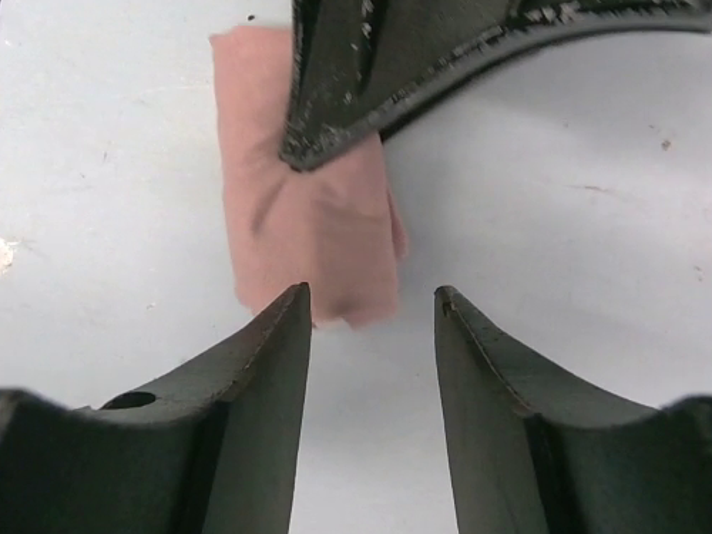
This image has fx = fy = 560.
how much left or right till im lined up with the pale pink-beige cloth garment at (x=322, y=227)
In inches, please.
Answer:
Close to 0.6 in to the left.
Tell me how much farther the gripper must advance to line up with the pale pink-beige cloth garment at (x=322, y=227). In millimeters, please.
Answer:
29 mm ahead.
